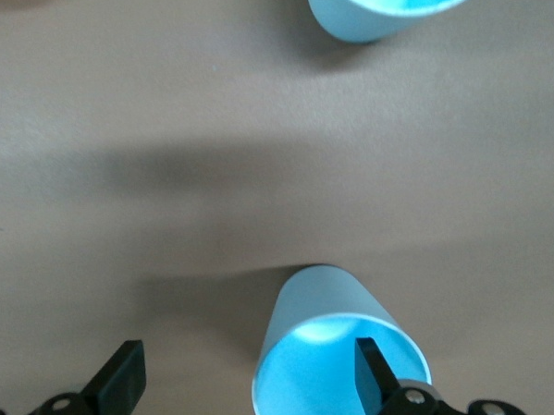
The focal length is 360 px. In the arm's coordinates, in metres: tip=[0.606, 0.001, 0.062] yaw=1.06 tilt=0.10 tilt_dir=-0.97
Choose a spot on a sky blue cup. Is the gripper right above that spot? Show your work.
Sky blue cup: pixel (303, 389)
Going straight down, the gripper lands at: (260, 285)
Error right in the image ≈ 0.026 m
Error up in the image ≈ -0.044 m
Image right, in the arm's axes = (cos(yaw), sin(yaw)) = (cos(1.06), sin(1.06)) = (0.489, 0.872)
Image up, in the arm's axes = (-sin(yaw), cos(yaw)) = (-0.872, 0.489)
Move = error right × image right + error up × image up = 0.026 × (0.489, 0.872) + (-0.044) × (-0.872, 0.489) = (0.051, 0.001) m
Goal = tip + move = (0.606, 0.001) + (0.051, 0.001) = (0.657, 0.002) m
Distance to move = √(0.051² + 0.001²) = 0.051 m
Lined up (within 0.02 m)? 0.051 ≥ 0.02, so no
